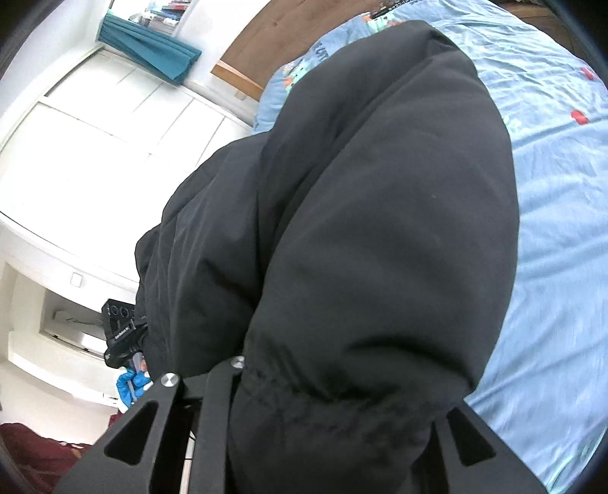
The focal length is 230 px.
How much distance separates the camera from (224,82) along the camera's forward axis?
132.8cm

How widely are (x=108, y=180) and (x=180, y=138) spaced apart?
0.56m

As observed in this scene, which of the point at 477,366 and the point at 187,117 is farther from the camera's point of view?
the point at 187,117

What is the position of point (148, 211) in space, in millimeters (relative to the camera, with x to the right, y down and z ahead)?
(-810, -238, 1055)

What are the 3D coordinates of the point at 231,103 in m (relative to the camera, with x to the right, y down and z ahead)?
(-0.538, -1.203, 1.526)

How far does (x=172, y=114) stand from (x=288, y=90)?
873 mm

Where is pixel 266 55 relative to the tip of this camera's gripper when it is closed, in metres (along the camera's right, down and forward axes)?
(-0.209, -1.287, 0.931)

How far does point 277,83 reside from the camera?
103.2 cm

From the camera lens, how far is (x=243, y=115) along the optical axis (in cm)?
164.5

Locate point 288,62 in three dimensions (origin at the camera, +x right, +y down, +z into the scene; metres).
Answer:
(-0.068, -1.198, 1.092)

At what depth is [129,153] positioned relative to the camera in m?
0.99

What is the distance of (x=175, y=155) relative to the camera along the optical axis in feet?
3.96

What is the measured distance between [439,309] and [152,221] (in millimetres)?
1318

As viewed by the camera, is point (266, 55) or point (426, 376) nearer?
point (426, 376)

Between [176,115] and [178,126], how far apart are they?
10.9cm

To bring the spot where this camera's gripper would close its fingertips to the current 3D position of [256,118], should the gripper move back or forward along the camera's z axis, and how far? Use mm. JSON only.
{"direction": "forward", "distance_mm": 1041}

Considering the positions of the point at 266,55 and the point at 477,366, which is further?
the point at 266,55

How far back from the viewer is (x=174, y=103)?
1.24m

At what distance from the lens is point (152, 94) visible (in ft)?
3.66

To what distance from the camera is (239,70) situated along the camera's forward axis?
1178 millimetres

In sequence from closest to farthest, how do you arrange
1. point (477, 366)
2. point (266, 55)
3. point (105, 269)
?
point (477, 366) → point (105, 269) → point (266, 55)

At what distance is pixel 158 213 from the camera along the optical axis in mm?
1095

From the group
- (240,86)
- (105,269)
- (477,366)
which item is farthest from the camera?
(240,86)

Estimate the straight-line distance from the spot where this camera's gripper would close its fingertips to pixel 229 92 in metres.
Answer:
1.90

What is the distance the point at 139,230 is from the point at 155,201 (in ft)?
0.61

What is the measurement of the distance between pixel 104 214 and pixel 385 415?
133.1 centimetres

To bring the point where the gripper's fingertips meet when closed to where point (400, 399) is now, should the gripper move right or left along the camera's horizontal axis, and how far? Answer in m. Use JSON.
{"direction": "right", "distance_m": 0.028}
